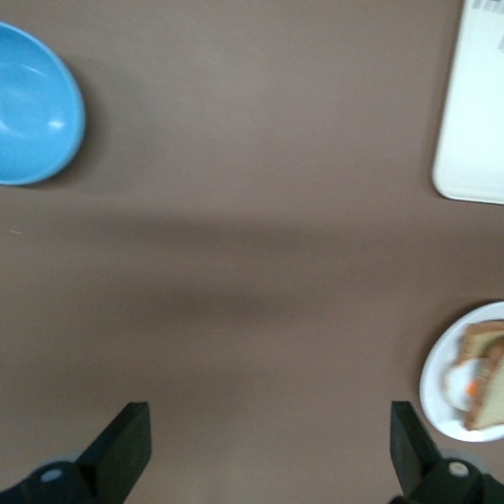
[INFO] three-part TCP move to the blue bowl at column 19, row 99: 25.5 centimetres left / 19.2 centimetres up / 23.7 centimetres forward.
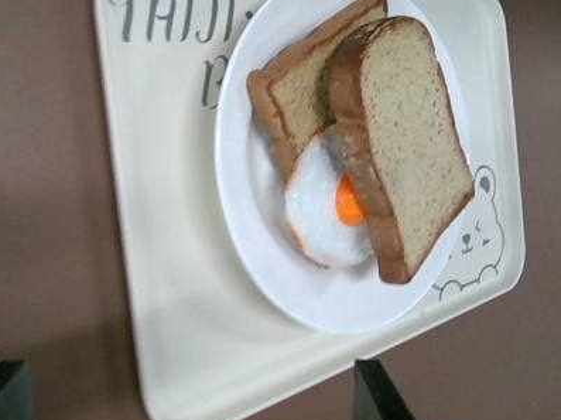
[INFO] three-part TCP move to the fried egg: 6.7 centimetres right / 1.9 centimetres up / 16.0 centimetres forward.
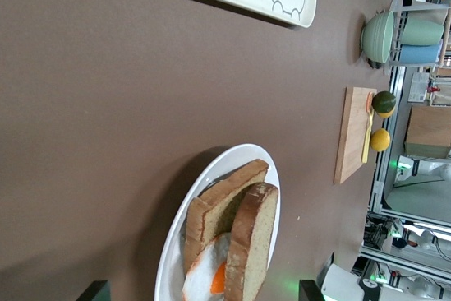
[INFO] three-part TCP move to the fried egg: 1.0 centimetres left / 6.4 centimetres down / 12.6 centimetres forward.
